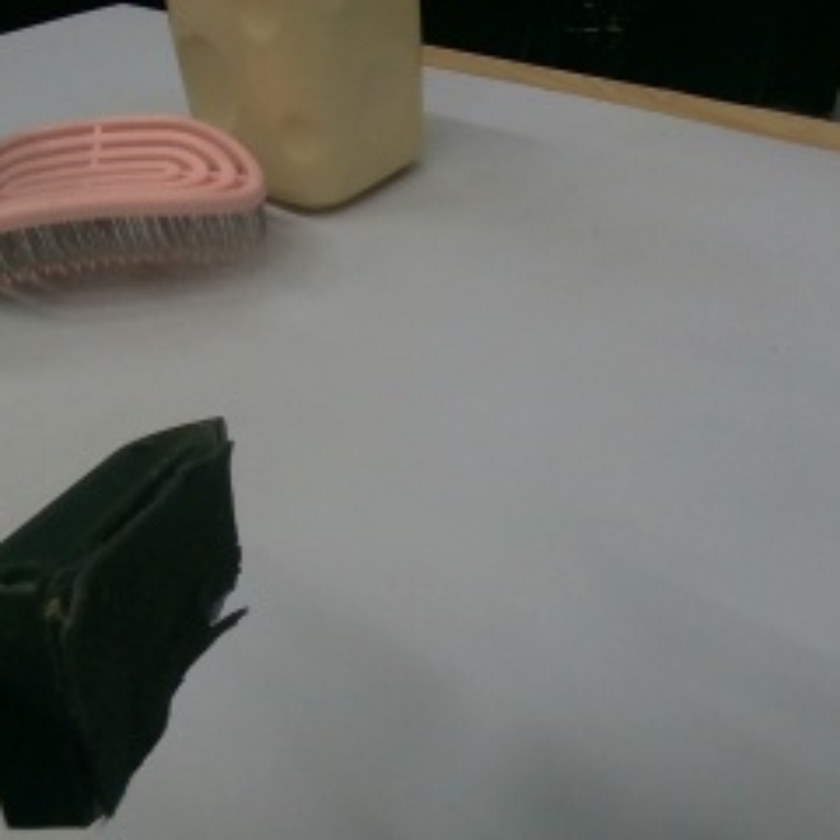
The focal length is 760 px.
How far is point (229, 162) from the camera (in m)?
0.29
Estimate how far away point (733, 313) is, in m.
0.27
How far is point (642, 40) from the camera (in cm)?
182.0
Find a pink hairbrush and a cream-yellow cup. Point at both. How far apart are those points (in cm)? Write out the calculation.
Pink hairbrush: pixel (96, 187), depth ≈ 27.2 cm
Cream-yellow cup: pixel (299, 89), depth ≈ 28.9 cm
Offset in the image plane ≈ 8.1 cm
Depth offset = 28.9 - 27.2 = 1.7 cm
Straight-line distance = sqrt(offset in the image plane^2 + depth offset^2) = sqrt(8.1^2 + 1.7^2) = 8.3 cm
